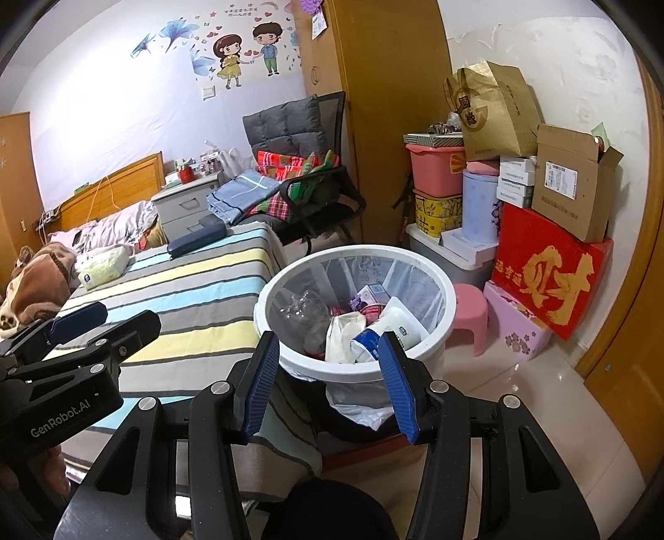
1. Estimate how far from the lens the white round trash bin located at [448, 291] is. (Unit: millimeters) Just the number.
276
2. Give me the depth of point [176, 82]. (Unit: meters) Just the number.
1.139
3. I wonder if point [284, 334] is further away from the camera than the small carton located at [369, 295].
no
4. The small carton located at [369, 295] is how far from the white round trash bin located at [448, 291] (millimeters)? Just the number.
134
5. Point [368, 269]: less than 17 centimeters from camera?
no
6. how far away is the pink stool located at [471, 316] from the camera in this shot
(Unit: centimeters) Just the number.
69.5
